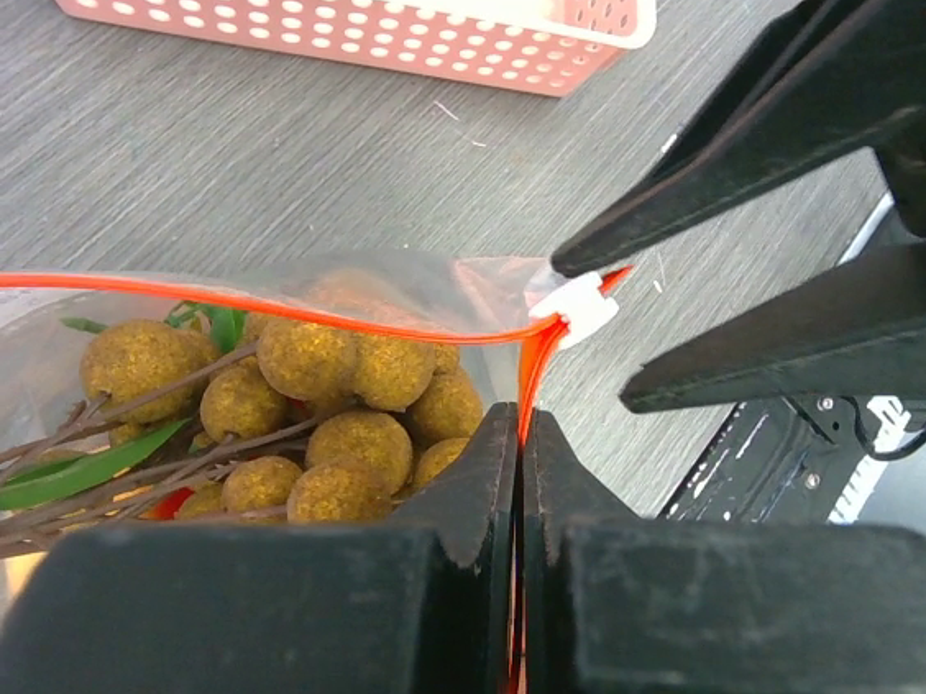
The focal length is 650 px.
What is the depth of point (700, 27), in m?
0.45
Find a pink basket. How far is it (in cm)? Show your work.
Pixel: (531, 23)
Edge pixels: (105, 22), (654, 22)
Size in the image = 654 - 105 = 549 px
Actual size ≈ 27.3 cm
Distance from the camera = focal length * actual size / size in the image = 650 * 27.3 / 549 = 32.3 cm
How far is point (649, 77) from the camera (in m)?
0.43
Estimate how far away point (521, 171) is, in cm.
39.1
